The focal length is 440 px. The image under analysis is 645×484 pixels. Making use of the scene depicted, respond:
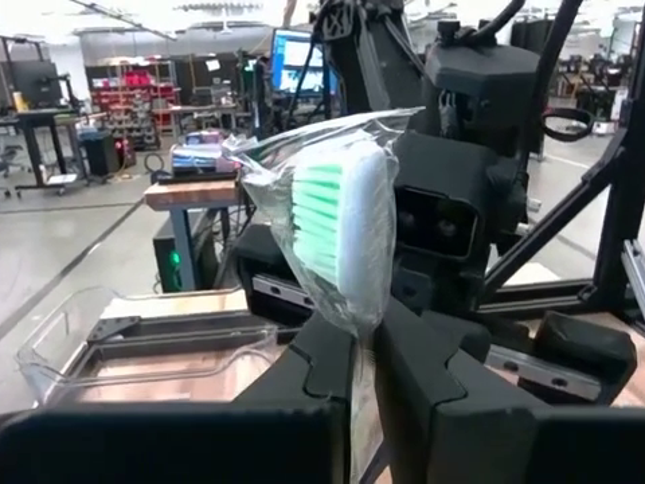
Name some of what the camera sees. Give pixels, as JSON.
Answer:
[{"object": "wrapped green-bristled toothbrush", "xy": [339, 202]}]

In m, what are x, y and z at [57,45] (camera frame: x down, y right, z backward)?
(-2.272, -3.063, -4.981)

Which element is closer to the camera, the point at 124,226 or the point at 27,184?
the point at 124,226

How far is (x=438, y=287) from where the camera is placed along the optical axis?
209mm

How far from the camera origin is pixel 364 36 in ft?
1.251

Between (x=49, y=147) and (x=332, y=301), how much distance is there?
6.453 m

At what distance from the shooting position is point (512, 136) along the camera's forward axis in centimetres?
22.9

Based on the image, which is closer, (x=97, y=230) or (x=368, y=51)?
(x=368, y=51)

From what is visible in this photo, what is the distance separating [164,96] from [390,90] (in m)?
5.536

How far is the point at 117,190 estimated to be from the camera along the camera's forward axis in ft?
16.750

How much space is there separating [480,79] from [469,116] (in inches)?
0.73

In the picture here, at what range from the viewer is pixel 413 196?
19.1 centimetres

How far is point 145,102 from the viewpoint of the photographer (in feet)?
17.337

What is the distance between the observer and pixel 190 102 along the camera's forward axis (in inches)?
207.96

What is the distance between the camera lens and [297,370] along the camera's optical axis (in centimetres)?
6.7

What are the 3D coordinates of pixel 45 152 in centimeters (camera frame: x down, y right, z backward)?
(-112.1, -348.3, -541.5)

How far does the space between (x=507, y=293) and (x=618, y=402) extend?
8.67 inches

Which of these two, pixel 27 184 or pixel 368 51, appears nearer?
pixel 368 51
